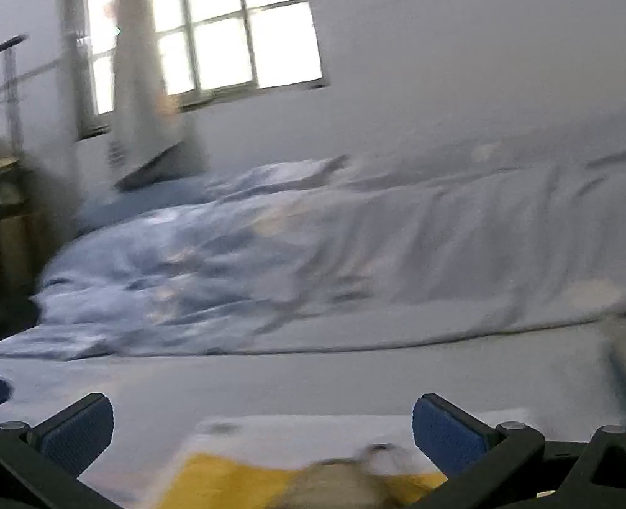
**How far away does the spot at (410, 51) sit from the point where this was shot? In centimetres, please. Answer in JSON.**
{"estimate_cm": 133.1}

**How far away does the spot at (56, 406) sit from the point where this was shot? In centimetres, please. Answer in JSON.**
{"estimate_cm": 57.0}

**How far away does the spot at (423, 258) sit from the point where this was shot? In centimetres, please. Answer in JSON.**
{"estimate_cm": 88.0}

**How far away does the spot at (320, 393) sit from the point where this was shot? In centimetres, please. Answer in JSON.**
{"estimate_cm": 56.6}

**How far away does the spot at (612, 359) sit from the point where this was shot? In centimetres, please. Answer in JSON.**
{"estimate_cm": 45.6}

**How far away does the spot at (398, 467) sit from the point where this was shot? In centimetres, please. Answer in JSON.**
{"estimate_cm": 38.3}

